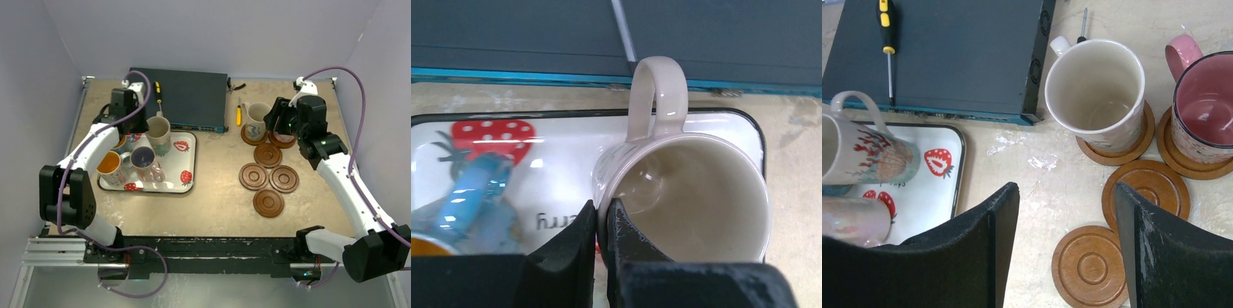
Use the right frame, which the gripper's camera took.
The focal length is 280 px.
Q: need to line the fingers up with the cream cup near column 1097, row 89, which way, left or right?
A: right
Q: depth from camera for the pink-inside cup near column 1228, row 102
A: 0.325 m
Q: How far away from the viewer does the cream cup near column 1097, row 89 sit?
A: 0.339 m
